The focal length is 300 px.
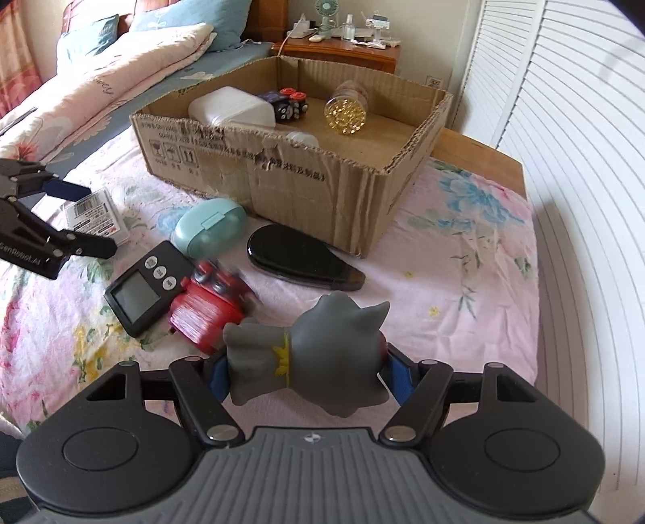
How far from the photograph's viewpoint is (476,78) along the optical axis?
2.862ft

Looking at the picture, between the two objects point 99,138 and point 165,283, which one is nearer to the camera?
point 165,283

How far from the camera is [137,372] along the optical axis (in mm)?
76

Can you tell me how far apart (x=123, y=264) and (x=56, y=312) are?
3.07 inches

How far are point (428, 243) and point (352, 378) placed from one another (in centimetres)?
15.6

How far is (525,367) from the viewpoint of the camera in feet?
0.530

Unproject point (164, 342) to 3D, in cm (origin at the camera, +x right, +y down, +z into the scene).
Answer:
(-9.5, 4.3, 17.6)

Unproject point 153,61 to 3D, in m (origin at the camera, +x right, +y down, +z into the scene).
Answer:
(-0.500, -0.684, 0.671)

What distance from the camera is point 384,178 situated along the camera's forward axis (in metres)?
0.152

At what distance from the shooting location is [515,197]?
276 mm

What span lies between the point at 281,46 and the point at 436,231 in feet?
3.470

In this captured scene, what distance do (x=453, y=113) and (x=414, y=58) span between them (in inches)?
13.01

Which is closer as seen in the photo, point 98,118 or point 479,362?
point 479,362

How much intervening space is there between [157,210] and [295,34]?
1.179 meters

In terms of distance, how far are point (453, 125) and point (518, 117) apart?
85.5 cm

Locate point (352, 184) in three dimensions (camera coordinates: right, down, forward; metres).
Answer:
(0.024, -0.052, 0.164)

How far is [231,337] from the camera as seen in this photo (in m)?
0.111

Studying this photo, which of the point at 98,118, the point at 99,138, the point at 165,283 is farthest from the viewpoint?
the point at 98,118

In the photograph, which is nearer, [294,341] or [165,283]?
[294,341]

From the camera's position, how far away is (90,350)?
16.7 centimetres

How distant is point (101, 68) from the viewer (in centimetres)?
58.8

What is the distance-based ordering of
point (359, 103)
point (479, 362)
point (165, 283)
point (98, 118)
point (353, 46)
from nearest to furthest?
point (479, 362) < point (165, 283) < point (359, 103) < point (98, 118) < point (353, 46)

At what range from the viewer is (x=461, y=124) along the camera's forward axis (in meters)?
1.079
